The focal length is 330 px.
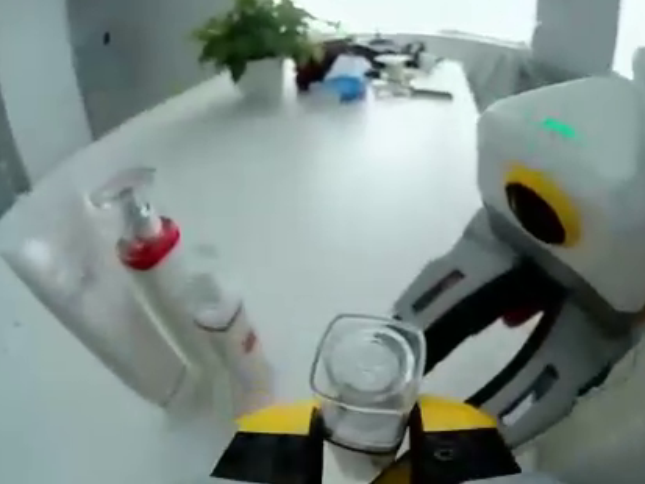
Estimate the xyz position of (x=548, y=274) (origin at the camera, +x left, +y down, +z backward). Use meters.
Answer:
(-0.088, 0.012, -0.107)

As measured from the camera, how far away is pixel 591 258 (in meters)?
0.069

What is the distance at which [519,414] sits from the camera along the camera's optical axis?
0.091 metres

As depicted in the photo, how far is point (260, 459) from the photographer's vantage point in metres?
0.069

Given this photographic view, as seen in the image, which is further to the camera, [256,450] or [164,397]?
[164,397]

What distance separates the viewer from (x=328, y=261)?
1.117ft

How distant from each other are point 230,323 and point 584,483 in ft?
0.893

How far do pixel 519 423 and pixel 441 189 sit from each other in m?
0.384

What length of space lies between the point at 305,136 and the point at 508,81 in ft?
5.676

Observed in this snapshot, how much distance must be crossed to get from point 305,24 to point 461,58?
136.3 centimetres

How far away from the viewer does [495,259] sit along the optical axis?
12.5 centimetres

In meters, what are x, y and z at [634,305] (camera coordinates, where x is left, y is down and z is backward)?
(-0.091, 0.017, -0.063)

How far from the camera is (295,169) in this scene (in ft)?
1.673

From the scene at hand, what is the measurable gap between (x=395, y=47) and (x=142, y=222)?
1.346 meters

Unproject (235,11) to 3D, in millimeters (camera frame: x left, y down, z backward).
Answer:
(258, -639, -735)

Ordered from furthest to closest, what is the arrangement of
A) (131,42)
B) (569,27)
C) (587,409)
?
1. (131,42)
2. (569,27)
3. (587,409)

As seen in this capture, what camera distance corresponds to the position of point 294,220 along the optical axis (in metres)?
0.402

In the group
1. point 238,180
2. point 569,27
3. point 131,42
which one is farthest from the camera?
point 131,42

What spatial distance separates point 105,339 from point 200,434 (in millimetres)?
111

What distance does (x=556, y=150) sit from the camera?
0.064m

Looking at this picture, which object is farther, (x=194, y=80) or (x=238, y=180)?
(x=194, y=80)

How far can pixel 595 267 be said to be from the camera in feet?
0.226

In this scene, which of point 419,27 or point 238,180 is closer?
point 238,180
